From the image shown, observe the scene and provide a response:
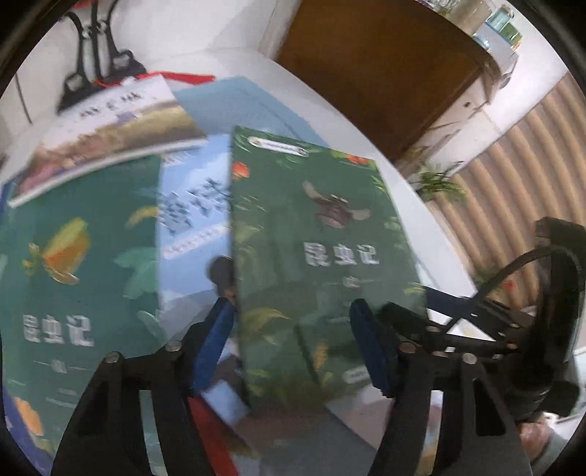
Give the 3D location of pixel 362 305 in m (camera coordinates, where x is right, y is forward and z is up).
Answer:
(0.035, 0.104, -0.029)

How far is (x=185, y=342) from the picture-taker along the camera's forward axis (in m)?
0.077

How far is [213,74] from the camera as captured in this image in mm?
254

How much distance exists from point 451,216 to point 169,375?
1878 mm

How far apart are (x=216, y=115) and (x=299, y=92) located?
0.158 meters

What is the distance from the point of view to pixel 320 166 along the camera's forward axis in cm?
21.7

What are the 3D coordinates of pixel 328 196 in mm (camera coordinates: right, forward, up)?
(35, 204, 45)

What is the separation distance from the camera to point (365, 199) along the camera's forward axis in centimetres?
22.5

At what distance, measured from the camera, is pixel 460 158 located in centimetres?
112.1

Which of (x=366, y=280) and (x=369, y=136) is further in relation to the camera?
(x=369, y=136)

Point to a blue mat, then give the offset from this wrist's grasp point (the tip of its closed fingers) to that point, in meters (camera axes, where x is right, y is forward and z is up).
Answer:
(248, 106), offset (-0.051, 0.105, 0.204)

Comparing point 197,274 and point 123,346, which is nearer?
point 123,346

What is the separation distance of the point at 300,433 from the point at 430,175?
5.552 feet

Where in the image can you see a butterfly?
(73, 256)

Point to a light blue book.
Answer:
[194,234]

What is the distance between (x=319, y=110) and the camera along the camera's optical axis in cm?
28.7

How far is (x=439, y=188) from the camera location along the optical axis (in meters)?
1.356

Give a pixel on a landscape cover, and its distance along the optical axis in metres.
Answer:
(109,138), 0.142 metres

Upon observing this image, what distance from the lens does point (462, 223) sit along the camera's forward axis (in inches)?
53.95

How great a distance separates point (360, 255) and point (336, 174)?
8.9 cm

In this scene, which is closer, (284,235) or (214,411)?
(214,411)
